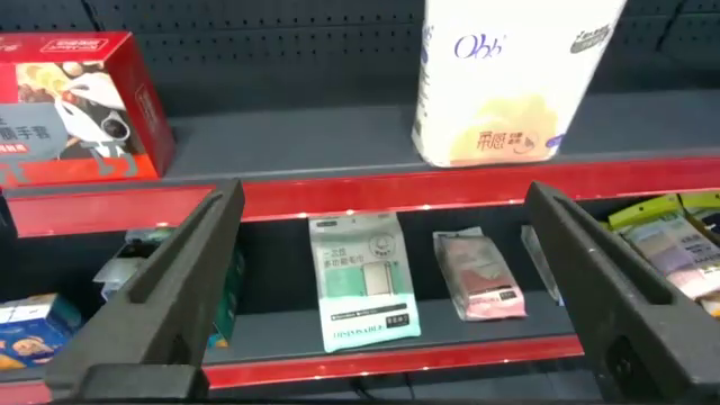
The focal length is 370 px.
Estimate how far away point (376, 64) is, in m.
0.54
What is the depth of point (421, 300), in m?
0.70
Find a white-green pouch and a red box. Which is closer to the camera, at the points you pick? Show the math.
White-green pouch: pixel (366, 296), depth ≈ 63.1 cm
Red box: pixel (86, 134), depth ≈ 31.7 cm
Comparison: 31.7 < 63.1
Answer: red box
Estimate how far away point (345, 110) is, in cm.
45.4
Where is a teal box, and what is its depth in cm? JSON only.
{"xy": [41, 321], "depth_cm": 52.0}
